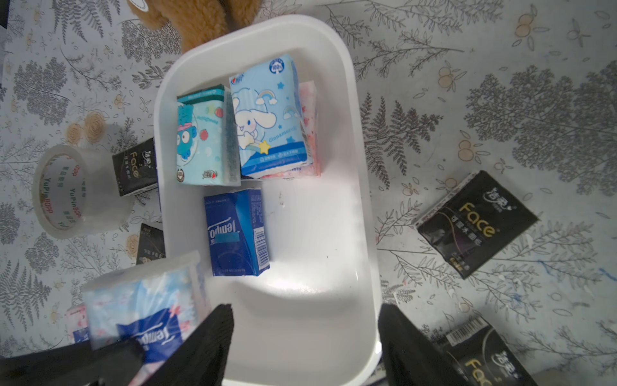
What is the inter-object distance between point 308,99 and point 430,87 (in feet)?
0.345

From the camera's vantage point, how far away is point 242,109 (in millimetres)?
160

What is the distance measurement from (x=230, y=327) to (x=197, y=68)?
18.1 cm

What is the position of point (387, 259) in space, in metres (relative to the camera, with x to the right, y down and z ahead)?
(0.074, 0.055, 0.194)

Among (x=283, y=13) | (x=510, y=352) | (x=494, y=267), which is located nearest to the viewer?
(x=510, y=352)

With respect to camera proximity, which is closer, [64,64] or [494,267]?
[494,267]

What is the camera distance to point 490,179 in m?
0.156

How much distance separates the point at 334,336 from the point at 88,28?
18.28 inches

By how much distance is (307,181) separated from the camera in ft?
0.685

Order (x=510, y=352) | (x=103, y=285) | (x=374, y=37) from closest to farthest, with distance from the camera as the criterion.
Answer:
(x=103, y=285), (x=510, y=352), (x=374, y=37)

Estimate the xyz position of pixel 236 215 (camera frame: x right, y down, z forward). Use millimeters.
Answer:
(-62, 19, 193)

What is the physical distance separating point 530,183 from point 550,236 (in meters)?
0.040

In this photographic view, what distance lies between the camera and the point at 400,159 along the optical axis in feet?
0.627

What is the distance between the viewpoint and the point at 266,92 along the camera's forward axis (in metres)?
0.153

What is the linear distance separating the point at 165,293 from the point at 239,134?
4.16 inches

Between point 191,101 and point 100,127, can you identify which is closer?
point 191,101

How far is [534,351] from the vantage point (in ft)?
0.551

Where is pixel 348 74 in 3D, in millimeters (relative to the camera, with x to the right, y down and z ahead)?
(27, -70, 137)

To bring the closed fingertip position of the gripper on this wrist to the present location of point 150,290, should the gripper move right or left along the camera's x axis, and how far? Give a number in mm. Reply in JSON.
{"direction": "left", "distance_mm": 88}

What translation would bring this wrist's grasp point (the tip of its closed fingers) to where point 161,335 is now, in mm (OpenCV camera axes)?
(-82, 24, 26)

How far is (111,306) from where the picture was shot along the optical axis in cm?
11.7

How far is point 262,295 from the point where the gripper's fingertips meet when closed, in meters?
0.144

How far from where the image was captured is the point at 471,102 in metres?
0.177

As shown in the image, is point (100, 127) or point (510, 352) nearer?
point (510, 352)

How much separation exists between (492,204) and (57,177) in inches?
17.70

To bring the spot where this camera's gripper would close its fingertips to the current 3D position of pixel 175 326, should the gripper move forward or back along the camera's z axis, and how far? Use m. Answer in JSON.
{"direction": "forward", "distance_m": 0.027}

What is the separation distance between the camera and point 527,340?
0.554ft
